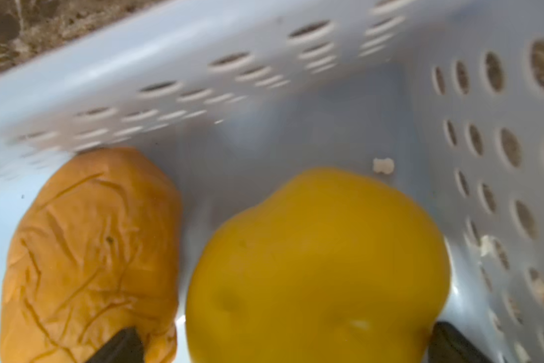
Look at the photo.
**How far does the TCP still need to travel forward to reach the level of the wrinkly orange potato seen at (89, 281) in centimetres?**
approx. 0.7 cm

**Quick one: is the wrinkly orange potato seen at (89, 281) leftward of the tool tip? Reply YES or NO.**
YES

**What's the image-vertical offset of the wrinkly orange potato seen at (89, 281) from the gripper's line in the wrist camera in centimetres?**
1.4 cm up

